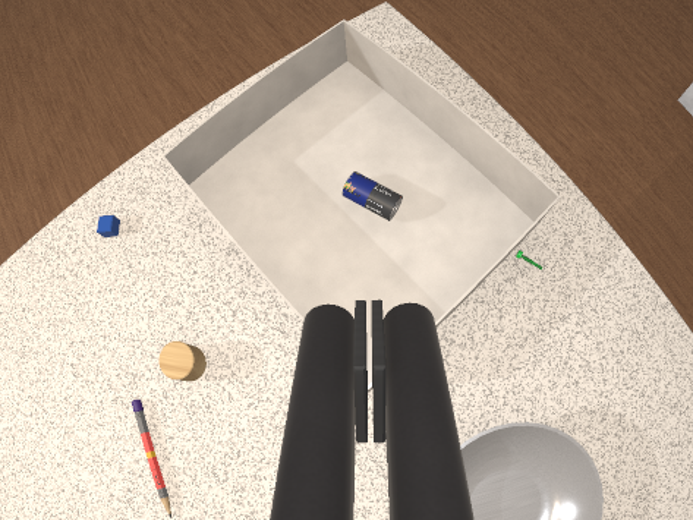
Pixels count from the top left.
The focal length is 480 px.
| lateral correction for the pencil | Left |
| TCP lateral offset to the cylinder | Left by 15.4 centimetres |
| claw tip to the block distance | 42.3 centimetres |
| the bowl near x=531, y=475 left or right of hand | Right |
